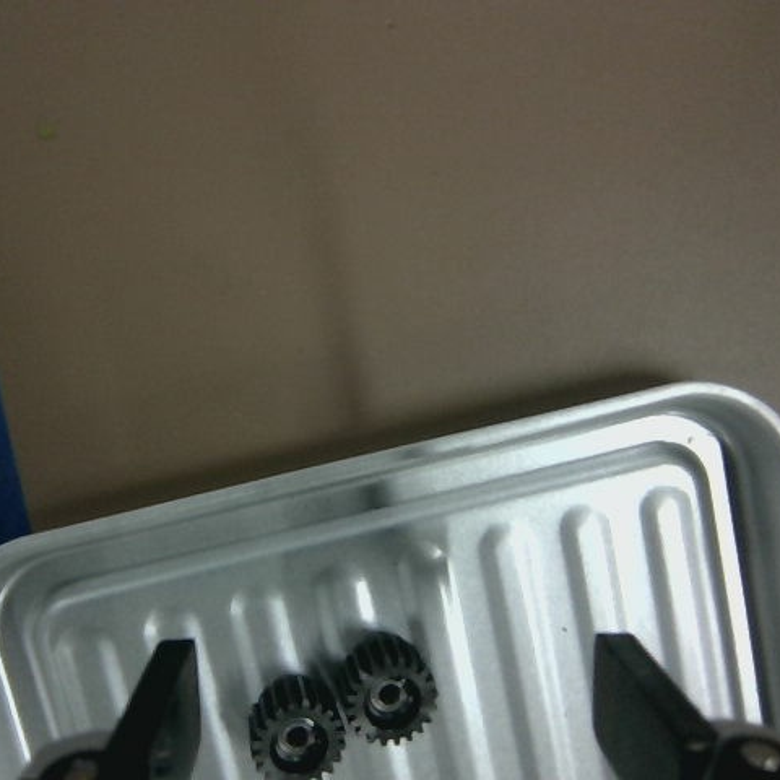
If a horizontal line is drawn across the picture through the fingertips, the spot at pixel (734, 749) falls below it.
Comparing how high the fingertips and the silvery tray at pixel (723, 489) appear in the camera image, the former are lower.
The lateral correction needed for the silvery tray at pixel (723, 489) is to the right.
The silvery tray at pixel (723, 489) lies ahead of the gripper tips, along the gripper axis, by 2.7 cm.
